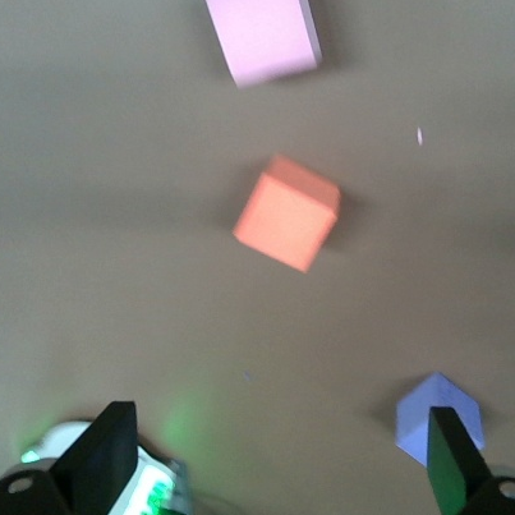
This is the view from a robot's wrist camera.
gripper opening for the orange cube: 66mm
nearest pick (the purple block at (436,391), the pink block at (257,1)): the pink block
